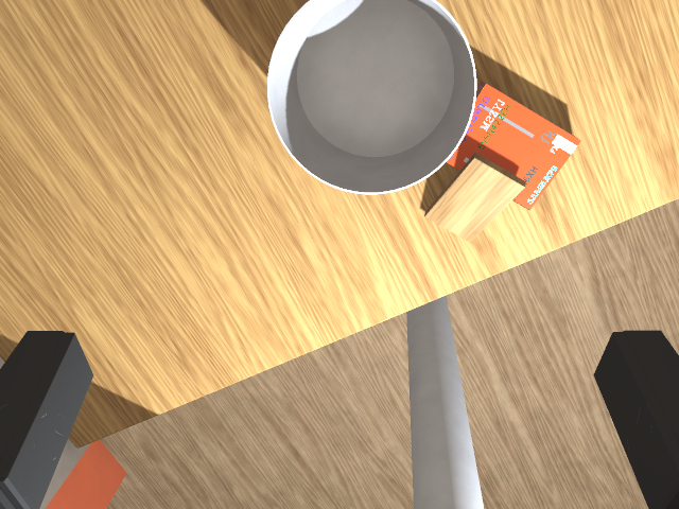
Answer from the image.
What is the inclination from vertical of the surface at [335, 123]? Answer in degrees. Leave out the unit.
90
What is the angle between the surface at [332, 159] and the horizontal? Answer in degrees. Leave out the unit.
86
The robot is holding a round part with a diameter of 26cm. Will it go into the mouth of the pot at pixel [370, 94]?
No
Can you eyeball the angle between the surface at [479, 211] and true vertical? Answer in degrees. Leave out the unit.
64
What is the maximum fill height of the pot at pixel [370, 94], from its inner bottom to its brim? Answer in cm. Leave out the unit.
9
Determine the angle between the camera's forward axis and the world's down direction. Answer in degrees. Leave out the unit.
23
